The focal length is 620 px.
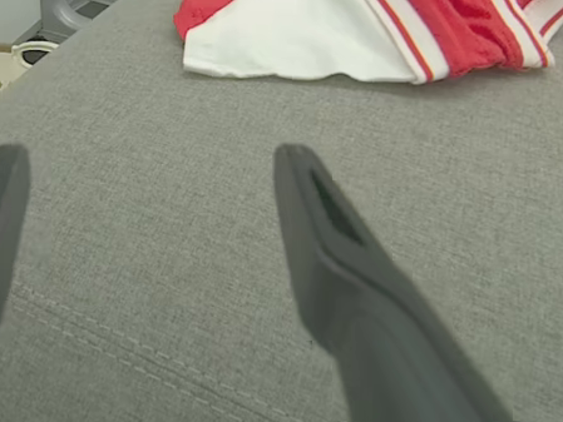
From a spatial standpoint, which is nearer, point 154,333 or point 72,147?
point 154,333

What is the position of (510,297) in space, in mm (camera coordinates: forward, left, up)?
(267, -85, -32)

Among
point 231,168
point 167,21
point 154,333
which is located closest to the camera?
point 154,333

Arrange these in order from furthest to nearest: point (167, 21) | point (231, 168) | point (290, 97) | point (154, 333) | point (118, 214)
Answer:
point (167, 21) → point (290, 97) → point (231, 168) → point (118, 214) → point (154, 333)

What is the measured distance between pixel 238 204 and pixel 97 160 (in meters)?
0.069

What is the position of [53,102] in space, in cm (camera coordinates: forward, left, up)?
(30.9, 12.0, 5.7)

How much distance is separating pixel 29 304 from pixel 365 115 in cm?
18.9

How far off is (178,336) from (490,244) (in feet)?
0.440

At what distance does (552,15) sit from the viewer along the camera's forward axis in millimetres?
406

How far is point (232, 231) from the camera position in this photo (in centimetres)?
26.4

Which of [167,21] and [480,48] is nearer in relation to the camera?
[480,48]

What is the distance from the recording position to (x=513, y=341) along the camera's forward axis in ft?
0.840

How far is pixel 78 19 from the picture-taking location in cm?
89.5

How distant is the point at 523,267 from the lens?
0.277m

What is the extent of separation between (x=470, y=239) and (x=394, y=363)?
21.6cm

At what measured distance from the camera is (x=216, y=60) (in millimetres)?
332

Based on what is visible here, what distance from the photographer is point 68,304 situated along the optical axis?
24.0cm

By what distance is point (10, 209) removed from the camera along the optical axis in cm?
8.5

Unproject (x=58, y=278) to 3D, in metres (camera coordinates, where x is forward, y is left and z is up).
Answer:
(0.244, 0.090, -0.029)

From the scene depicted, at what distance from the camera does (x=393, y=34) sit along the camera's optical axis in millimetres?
343

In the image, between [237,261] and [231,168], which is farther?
[231,168]
